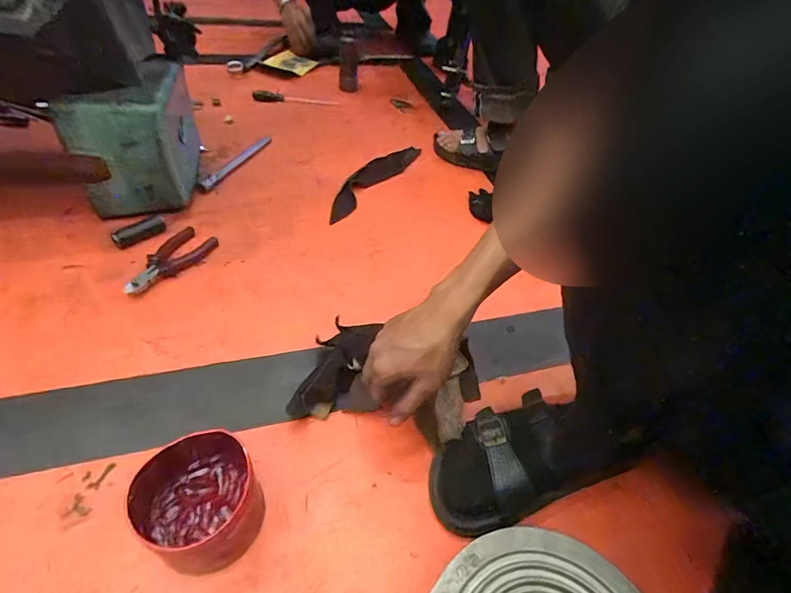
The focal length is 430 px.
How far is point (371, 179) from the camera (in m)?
0.880
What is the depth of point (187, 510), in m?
0.353
